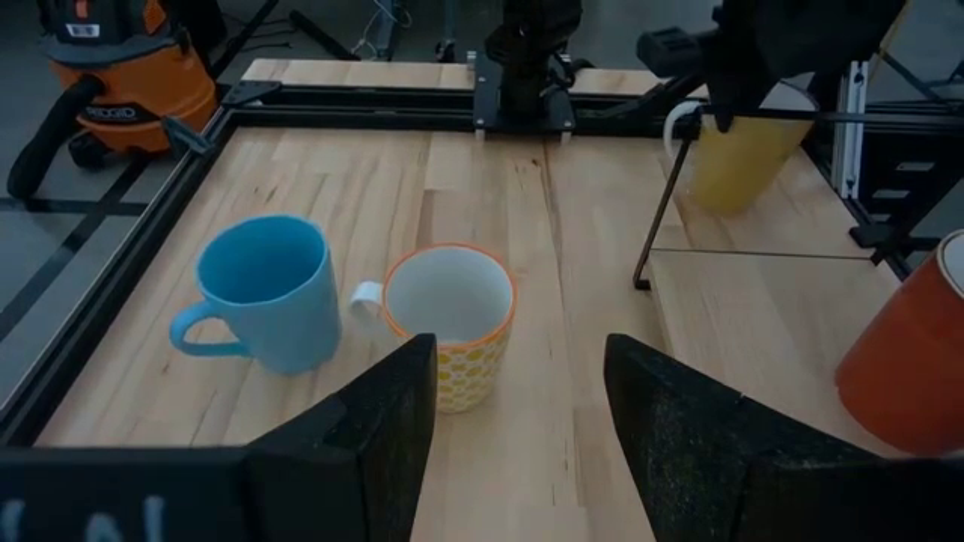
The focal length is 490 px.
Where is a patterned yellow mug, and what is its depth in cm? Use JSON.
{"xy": [449, 325], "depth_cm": 34.1}
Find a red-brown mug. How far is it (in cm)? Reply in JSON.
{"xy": [904, 362], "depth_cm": 29.4}
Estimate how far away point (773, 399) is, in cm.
33.5
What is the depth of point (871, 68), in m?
0.551
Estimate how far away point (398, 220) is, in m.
0.512
